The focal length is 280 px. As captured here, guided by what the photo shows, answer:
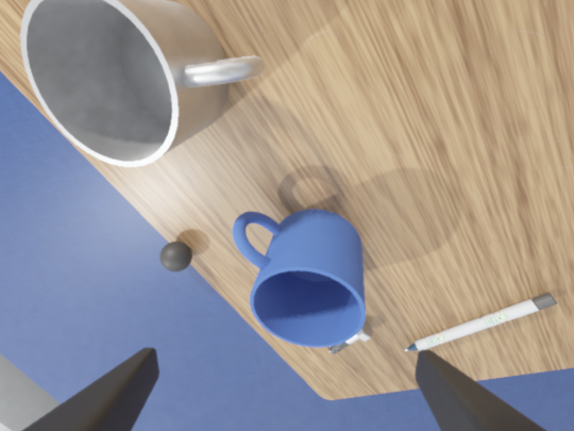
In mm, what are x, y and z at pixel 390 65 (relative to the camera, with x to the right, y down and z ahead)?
(66, -95, 186)

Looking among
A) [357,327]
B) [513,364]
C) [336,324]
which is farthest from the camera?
[513,364]

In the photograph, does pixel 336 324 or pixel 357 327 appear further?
pixel 336 324

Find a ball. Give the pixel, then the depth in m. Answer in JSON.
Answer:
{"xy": [175, 257], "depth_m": 0.276}

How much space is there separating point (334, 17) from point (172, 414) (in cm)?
69.0

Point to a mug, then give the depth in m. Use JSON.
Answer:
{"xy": [301, 294], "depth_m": 0.272}

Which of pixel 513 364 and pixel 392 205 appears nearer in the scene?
pixel 392 205

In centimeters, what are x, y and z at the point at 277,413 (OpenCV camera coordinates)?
(-1.5, 33.5, 46.7)

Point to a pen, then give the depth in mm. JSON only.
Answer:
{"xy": [485, 321], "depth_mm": 269}

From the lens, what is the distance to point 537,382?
1.023 ft

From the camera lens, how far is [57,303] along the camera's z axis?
1.357 ft

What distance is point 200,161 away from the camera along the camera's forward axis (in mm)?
247

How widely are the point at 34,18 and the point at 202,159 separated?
125 millimetres

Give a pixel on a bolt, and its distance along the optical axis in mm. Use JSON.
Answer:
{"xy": [363, 334], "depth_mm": 295}

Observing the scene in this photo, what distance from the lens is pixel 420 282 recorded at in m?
0.270

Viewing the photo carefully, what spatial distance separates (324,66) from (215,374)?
17.55 inches

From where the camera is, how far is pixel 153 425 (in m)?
0.604

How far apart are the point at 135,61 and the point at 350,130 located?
16.3 cm

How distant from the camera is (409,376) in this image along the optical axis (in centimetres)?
34.7

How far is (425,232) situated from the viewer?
0.793 ft

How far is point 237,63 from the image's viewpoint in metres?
0.147
